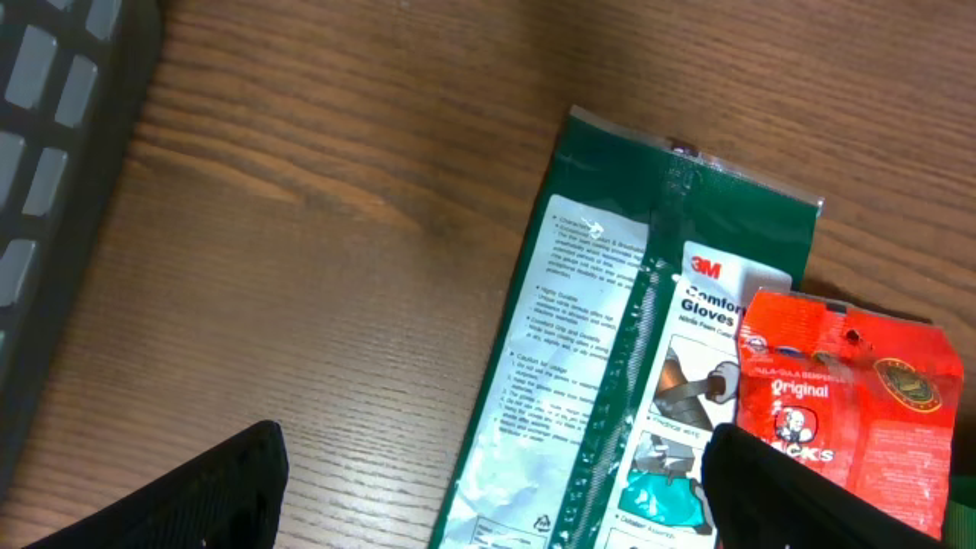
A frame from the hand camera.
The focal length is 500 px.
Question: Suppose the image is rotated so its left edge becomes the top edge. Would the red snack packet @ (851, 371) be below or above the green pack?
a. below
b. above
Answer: a

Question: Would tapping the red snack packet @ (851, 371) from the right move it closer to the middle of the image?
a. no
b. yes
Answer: b

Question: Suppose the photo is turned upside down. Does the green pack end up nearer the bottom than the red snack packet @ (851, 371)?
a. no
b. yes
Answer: b

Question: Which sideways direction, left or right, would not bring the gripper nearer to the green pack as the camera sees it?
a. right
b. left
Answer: b

